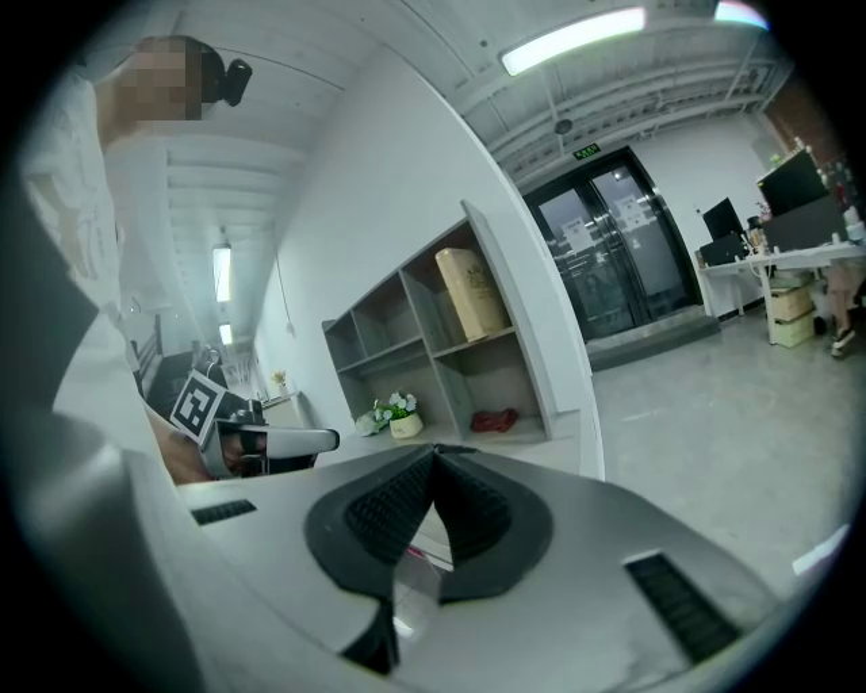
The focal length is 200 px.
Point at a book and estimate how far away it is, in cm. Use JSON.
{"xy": [470, 291], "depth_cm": 46.7}
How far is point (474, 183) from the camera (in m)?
0.533
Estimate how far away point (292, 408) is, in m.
1.629
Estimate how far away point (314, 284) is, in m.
1.263
